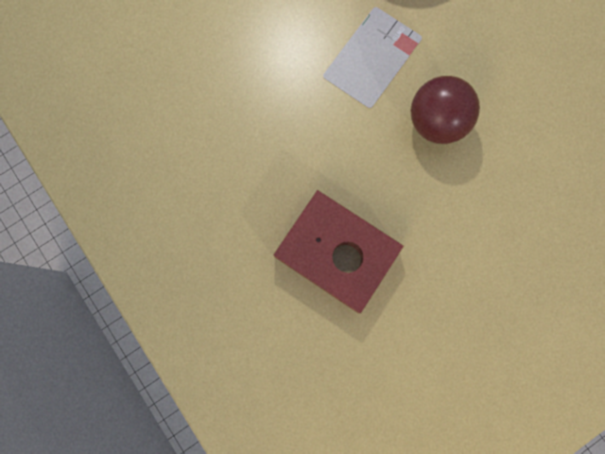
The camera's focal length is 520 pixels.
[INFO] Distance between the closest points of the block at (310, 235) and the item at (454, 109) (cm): 8.8
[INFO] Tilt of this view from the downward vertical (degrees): 9
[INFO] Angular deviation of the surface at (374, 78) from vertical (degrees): 90
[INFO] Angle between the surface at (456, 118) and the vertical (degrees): 54
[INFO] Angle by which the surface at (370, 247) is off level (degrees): 0
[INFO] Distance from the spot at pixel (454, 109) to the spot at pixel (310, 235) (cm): 15.3
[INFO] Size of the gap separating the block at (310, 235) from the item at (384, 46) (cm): 9.4
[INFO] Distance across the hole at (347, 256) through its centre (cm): 2.6
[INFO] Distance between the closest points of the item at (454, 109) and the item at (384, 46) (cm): 3.4
